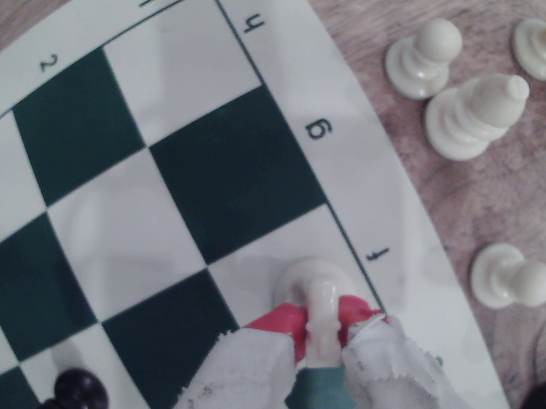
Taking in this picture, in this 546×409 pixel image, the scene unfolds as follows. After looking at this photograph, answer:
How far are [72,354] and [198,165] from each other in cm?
6.9

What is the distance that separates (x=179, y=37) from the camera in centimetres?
13.3

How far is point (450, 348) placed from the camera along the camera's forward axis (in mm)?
127

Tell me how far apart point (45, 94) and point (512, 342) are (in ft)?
0.530

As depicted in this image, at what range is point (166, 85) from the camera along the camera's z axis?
0.133 meters

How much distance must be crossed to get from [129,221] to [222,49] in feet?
0.179

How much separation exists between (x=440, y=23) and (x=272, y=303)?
8.3cm

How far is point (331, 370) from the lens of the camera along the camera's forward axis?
0.128m

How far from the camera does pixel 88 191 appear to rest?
5.19 inches

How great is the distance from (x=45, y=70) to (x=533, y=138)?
0.500ft

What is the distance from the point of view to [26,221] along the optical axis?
0.433ft

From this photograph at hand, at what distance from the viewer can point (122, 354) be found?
130mm

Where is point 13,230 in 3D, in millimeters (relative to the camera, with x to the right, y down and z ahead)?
(-80, 8, 132)

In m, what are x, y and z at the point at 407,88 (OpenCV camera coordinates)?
(0.036, -0.032, 0.127)

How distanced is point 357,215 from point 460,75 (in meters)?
0.052

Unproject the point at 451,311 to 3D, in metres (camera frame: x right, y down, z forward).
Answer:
(0.050, 0.030, 0.128)

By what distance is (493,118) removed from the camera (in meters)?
0.098

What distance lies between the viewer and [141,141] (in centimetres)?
13.2
